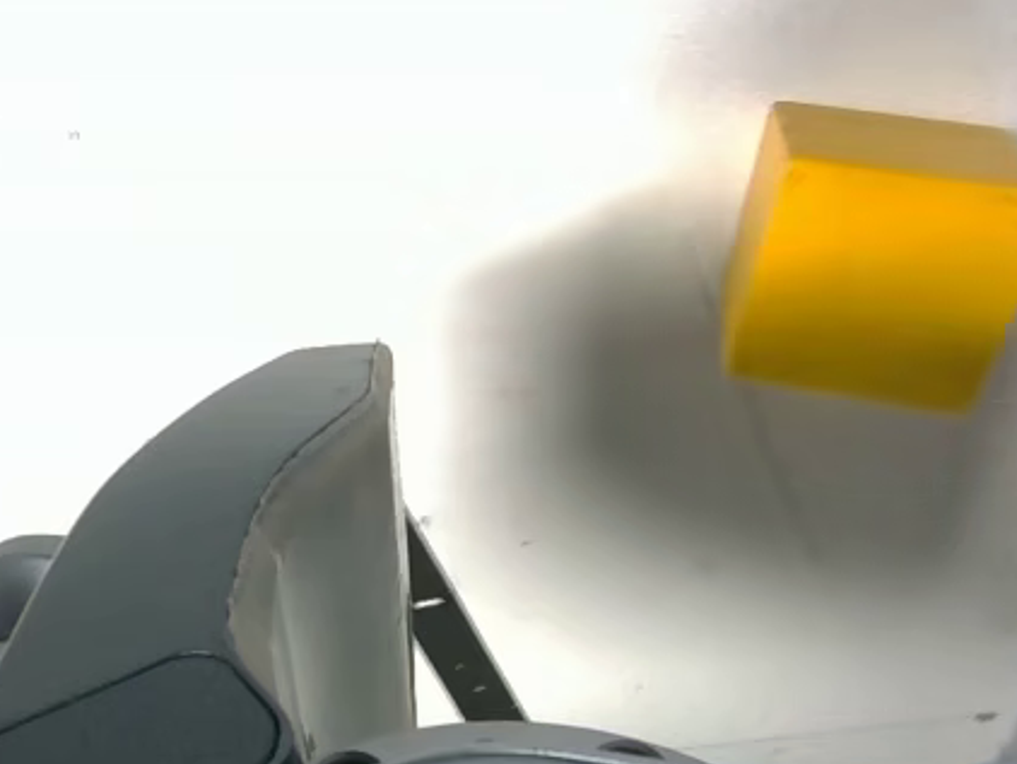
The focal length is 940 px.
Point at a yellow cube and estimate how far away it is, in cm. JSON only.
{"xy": [895, 234], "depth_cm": 14.6}
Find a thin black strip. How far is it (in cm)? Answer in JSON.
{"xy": [444, 630], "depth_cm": 27.2}
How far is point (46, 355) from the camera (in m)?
0.260
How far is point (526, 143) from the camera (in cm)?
19.4
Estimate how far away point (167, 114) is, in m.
0.213
